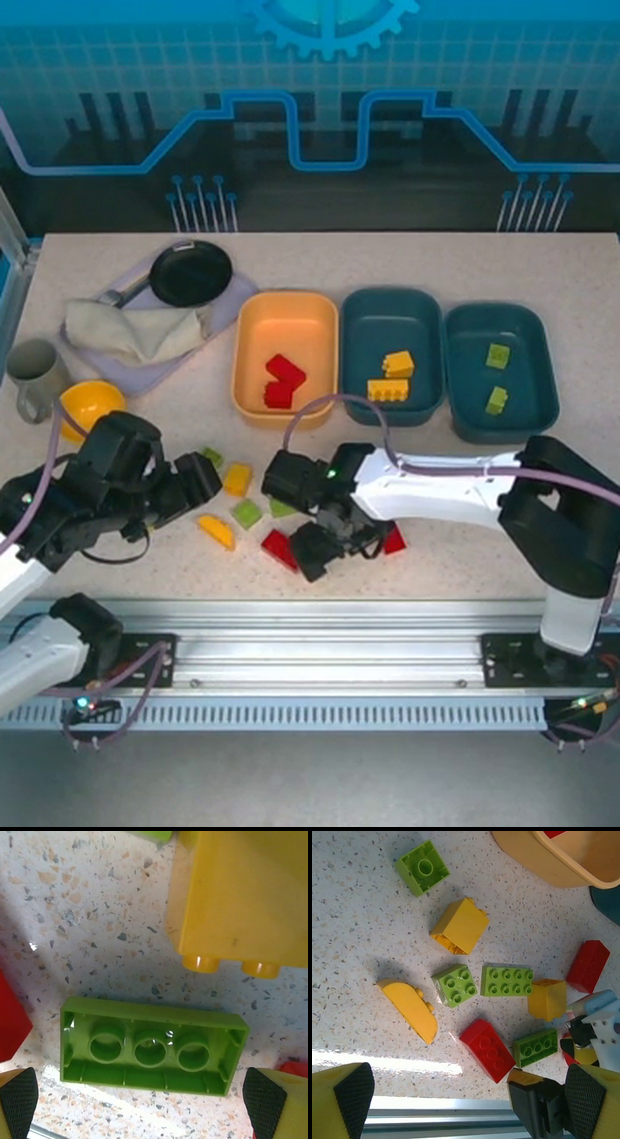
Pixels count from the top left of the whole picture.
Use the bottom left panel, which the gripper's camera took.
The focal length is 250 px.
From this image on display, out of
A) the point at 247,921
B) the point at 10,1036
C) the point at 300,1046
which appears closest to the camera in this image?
the point at 247,921

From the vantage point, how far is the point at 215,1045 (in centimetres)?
9.6

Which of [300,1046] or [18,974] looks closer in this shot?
[18,974]

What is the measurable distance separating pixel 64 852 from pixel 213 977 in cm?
6.5

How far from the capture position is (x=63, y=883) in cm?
7.8

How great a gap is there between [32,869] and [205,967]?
62mm

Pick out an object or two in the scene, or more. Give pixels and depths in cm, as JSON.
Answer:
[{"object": "light green brick", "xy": [151, 1052], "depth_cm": 9.4}, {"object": "yellow brick", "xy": [251, 895], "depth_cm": 5.3}, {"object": "speckled tabletop", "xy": [90, 908], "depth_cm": 8.2}]

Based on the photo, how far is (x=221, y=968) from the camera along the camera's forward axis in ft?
0.304

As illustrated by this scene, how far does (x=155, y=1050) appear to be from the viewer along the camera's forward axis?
0.309 ft

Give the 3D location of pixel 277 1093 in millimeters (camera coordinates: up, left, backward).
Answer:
(-32, -36, -75)

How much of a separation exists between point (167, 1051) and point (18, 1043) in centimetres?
5.1

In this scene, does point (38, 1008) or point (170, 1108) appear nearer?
point (38, 1008)

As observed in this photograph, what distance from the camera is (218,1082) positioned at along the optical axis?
10.0 cm

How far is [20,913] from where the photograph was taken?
0.080 m

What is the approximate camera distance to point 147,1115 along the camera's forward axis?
0.389 ft

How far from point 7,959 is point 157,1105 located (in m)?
0.090

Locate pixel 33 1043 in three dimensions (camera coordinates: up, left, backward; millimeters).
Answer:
(-24, 50, -99)

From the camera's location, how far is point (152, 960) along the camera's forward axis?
0.090 meters
